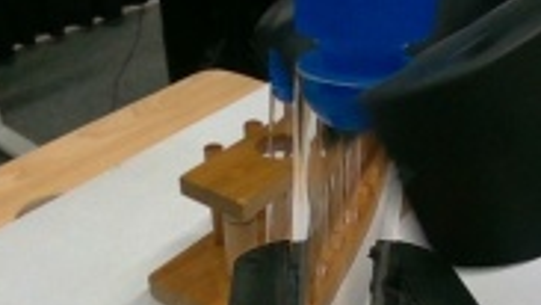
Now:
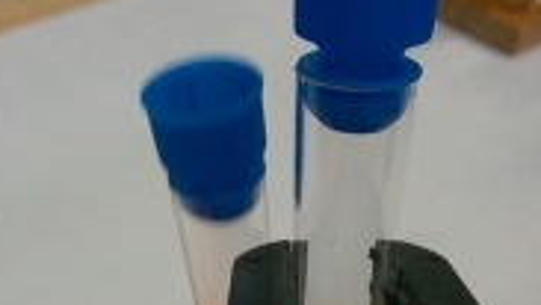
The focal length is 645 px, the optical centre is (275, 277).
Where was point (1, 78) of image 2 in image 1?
out of view
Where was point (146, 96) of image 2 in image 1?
moved
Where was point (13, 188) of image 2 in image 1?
out of view
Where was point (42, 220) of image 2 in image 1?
out of view
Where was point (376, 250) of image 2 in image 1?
on the gripper
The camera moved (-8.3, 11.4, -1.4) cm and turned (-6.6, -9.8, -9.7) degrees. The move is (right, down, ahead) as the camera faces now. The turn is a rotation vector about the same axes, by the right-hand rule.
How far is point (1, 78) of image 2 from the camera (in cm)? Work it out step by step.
In image 1: out of view, so can't triangulate
Estimated depth: about 31.2 cm
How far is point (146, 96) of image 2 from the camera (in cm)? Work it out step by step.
In image 1: it moved, so can't triangulate
Estimated depth: about 8.2 cm
